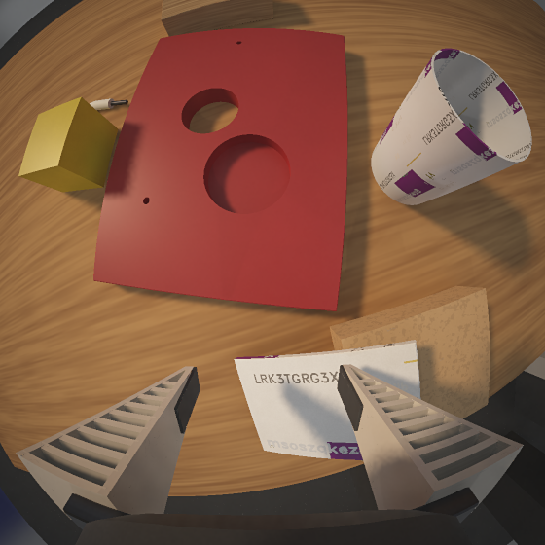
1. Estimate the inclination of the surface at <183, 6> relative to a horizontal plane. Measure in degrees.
1°.
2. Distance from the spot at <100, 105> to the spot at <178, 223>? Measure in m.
0.143 m.
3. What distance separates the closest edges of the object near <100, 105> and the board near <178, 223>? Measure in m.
0.014 m.
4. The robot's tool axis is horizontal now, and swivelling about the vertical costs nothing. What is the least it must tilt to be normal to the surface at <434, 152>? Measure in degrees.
1°.
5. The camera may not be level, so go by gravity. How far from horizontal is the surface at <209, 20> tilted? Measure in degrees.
90°.
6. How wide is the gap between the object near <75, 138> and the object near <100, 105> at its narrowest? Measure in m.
0.021 m.
